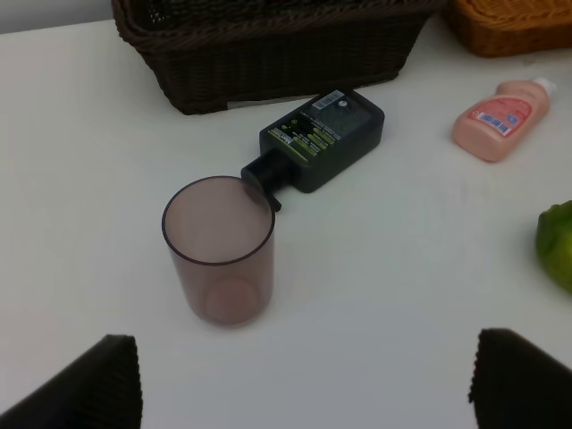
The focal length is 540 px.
### I need the 3D location of the mauve cup in the camera's coordinate frame (x right, y down, z forward). What is it in cm?
[-5.0, 0.1, 37.6]

